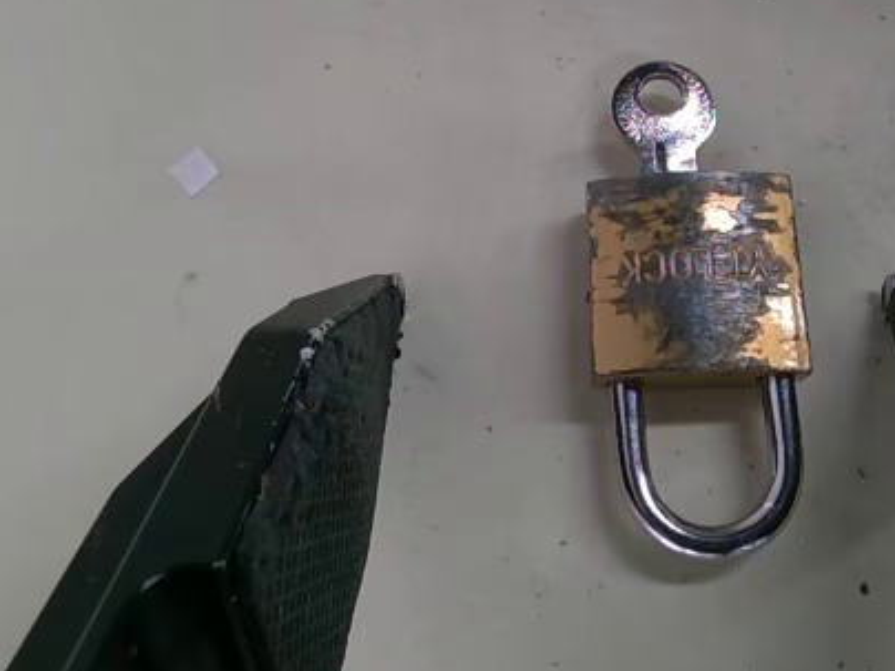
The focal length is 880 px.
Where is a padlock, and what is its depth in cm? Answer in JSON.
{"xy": [698, 277], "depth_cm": 9.5}
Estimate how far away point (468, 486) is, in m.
0.100
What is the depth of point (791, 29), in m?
0.117
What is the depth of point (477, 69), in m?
0.118
